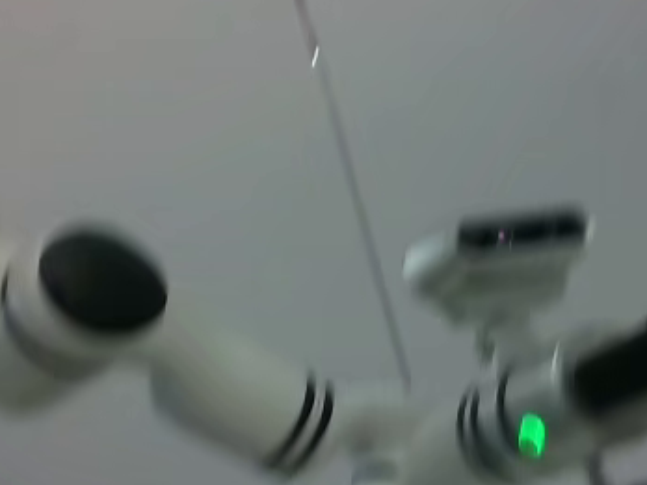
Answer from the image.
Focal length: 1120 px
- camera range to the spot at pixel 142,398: 0.916 m
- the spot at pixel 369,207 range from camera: 0.937 m
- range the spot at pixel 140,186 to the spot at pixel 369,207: 0.184 m
